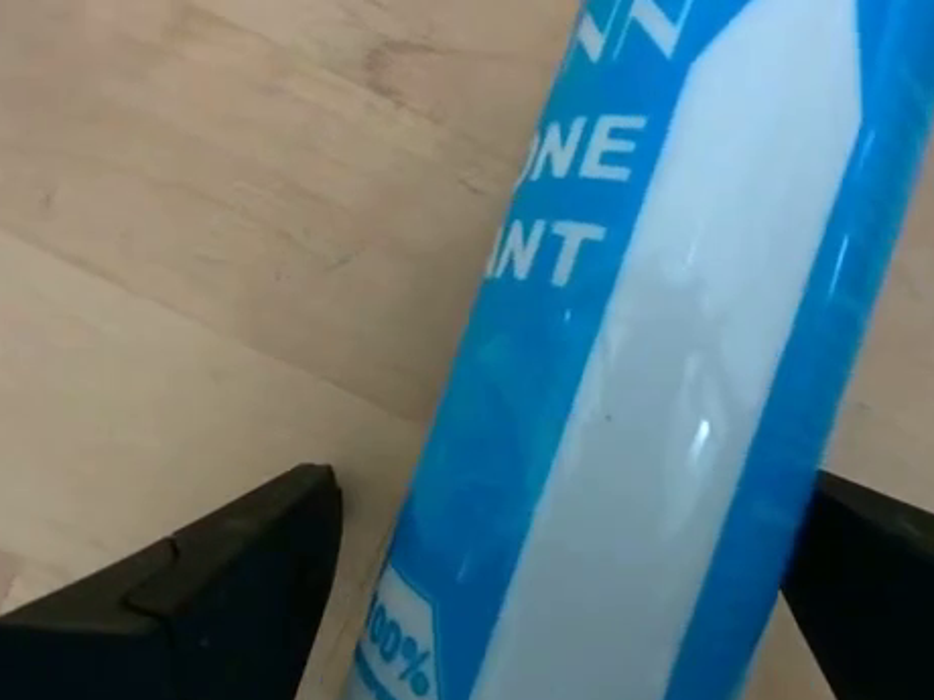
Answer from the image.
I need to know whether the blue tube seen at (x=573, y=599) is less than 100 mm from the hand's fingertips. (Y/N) Y.
